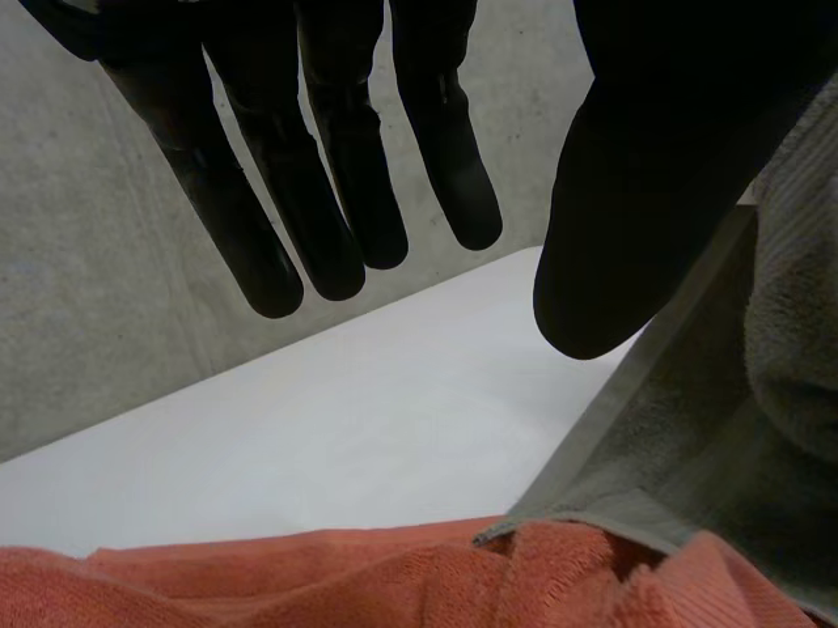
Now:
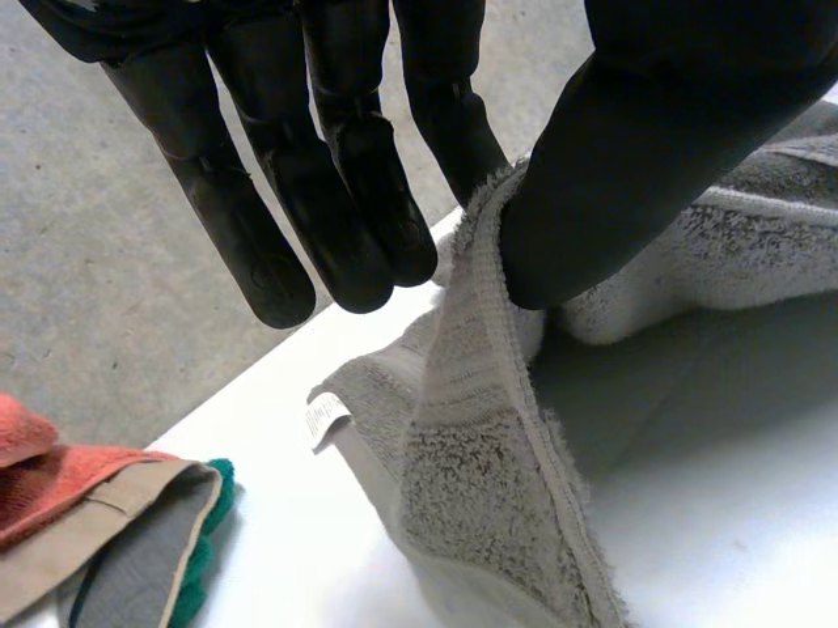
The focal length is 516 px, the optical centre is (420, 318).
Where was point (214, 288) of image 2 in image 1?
[125, 315]
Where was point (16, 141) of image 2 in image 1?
out of view
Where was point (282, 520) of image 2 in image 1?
out of view
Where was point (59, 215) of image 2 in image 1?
out of view
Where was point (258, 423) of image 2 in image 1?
[121, 493]
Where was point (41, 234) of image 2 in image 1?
out of view
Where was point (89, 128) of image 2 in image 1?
[42, 114]
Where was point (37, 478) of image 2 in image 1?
out of view
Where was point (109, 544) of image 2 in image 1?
out of view
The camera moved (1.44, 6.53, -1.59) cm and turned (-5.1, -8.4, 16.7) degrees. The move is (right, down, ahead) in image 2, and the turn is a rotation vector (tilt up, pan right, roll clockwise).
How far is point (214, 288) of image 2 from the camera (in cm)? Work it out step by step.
Same point in image 1: (125, 315)
Lens distortion: small
With the camera's turn undone = (125, 315) rotated by (5.1, 8.4, -16.7) degrees = (222, 340)
Shift in y = 340 - 288 = 52 px
Pixels from centre = 340 - 318 = 22 px
Depth = (focal length · move down - pixels from centre · move ahead) / shift = (516 · 6.53 - 22 · (-1.59)) / 52 = (3369.48 - (-34.98)) / 52 = 3404.46 / 52 = 65.5 cm
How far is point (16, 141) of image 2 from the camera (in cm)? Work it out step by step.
Same point in image 1: out of view, so can't triangulate
Depth by eye ≈ 53.2 cm
